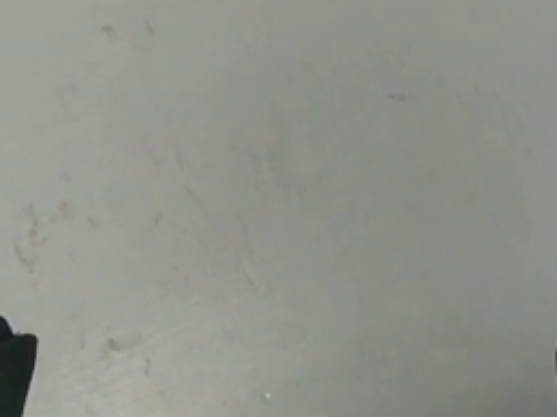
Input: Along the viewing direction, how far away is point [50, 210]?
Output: The depth is 36.7 cm.
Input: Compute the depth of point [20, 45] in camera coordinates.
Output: Depth: 38.5 cm.
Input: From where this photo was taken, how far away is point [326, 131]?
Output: Somewhere near 37.0 cm.
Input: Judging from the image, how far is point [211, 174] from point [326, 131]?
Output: About 4.9 cm, straight-line.
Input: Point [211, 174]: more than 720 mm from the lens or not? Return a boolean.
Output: False
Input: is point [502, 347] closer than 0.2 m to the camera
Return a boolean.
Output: False
